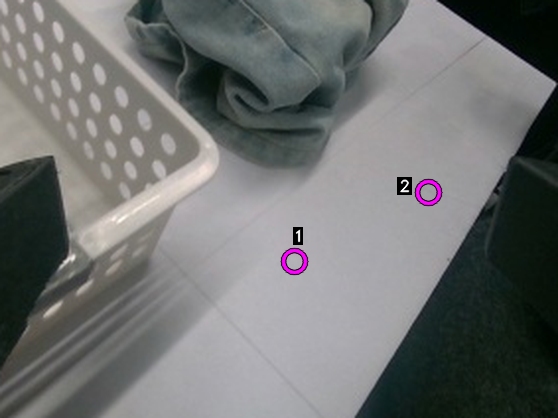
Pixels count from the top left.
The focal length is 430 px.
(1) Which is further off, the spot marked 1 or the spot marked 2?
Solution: spot marked 2
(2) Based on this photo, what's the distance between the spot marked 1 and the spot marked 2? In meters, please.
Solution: 0.144
